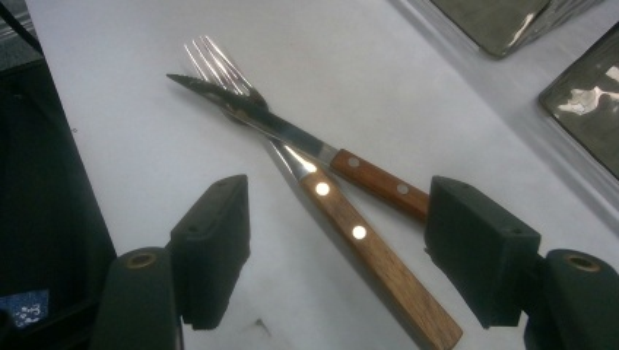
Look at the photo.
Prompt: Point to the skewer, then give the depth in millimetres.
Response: No skewer in this image.

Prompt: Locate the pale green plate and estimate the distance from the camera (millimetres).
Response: Can't see any pale green plate.

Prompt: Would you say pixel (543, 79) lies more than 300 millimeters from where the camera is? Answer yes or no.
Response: No.

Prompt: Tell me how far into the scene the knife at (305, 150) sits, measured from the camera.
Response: 165 millimeters.

